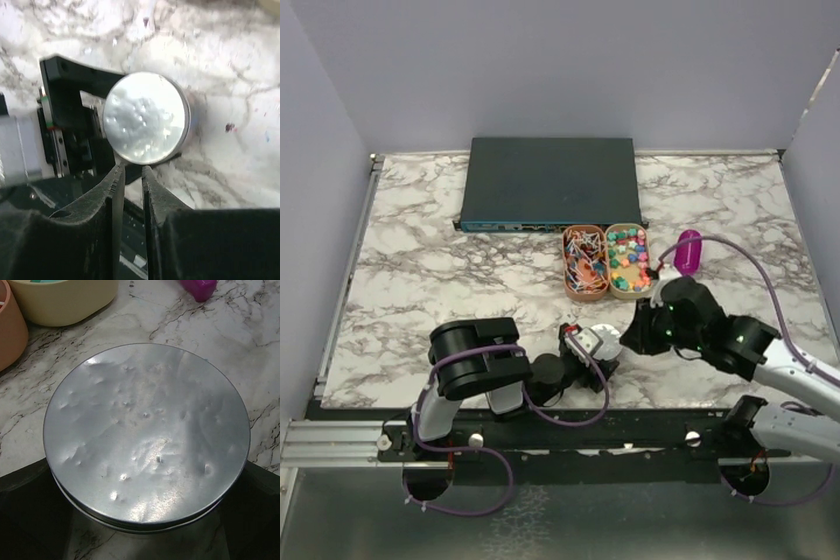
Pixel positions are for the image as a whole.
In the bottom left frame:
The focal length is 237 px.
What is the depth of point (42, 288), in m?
0.17
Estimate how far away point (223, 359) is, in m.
0.21
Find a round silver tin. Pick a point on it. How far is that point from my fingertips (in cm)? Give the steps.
Where the fingertips would meet: pixel (147, 448), depth ≈ 14.9 cm
Round silver tin: pixel (145, 433), depth ≈ 8.9 cm
Forward = object depth − fingertip depth = 8.9 − 14.9 = -6.0 cm
Right of the fingertips ≈ 0.2 cm
Down from the fingertips ≈ -1.3 cm
Total distance = √(forward² + right² + down²) = √((-6.0)² + 0.2² + (-1.3)²) = 6.1 cm
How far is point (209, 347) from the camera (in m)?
0.21
